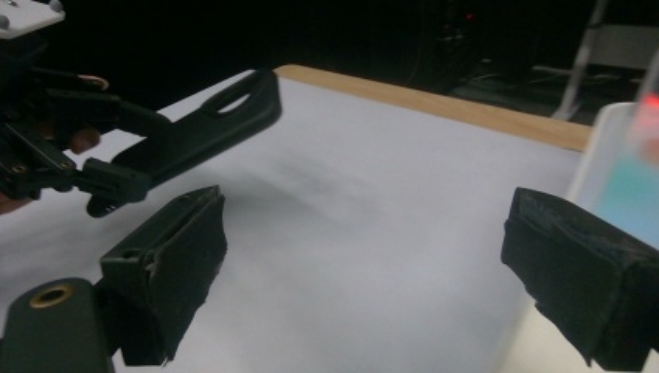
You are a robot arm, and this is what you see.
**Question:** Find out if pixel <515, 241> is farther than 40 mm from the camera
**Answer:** Yes

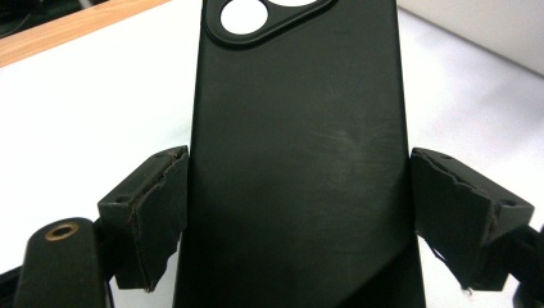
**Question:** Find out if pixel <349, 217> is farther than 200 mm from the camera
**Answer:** No

